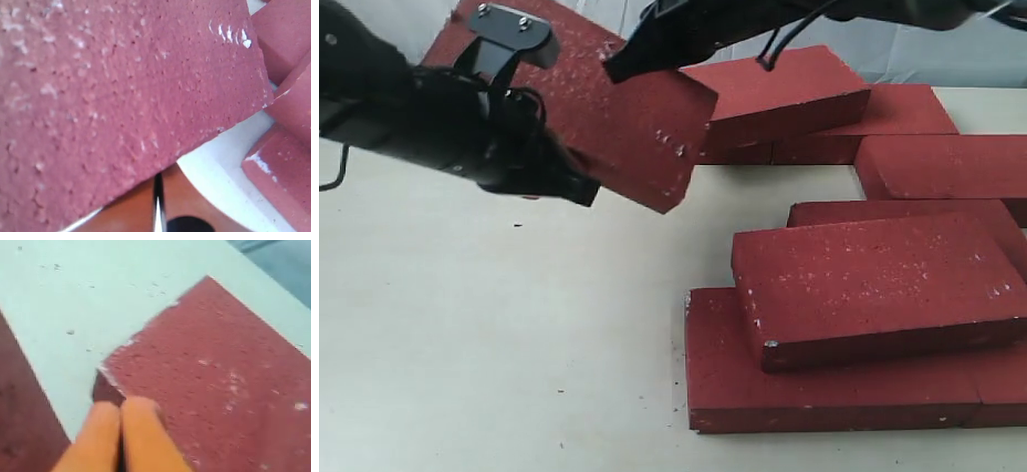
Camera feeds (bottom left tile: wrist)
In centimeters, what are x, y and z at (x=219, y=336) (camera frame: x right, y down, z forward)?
(4.1, -1.3, 32.2)

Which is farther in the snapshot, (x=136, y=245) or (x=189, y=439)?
(x=136, y=245)

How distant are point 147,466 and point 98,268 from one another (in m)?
0.315

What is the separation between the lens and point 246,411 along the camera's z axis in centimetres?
30.2

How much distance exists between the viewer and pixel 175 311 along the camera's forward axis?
1.067 feet

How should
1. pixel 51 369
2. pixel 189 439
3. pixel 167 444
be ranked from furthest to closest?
pixel 51 369 → pixel 189 439 → pixel 167 444

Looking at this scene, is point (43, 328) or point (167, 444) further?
point (43, 328)

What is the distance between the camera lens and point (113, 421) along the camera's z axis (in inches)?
4.06

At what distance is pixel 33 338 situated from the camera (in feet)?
1.144

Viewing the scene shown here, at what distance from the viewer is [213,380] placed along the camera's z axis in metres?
0.307

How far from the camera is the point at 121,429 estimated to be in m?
0.100

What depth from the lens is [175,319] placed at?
322 millimetres

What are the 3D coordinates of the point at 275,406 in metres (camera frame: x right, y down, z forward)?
(0.072, 0.030, 0.307)

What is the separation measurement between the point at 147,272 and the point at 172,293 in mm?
27

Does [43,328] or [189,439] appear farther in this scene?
[43,328]

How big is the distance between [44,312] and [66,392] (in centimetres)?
6.6

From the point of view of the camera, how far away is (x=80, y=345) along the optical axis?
35.4 cm

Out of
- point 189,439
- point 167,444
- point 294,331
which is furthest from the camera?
point 294,331

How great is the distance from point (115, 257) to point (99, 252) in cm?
1.4

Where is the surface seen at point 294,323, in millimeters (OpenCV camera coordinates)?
(109, -26, 396)

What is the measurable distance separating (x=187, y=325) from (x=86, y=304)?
0.090 meters

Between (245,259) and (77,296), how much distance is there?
148mm

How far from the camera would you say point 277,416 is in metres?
0.304
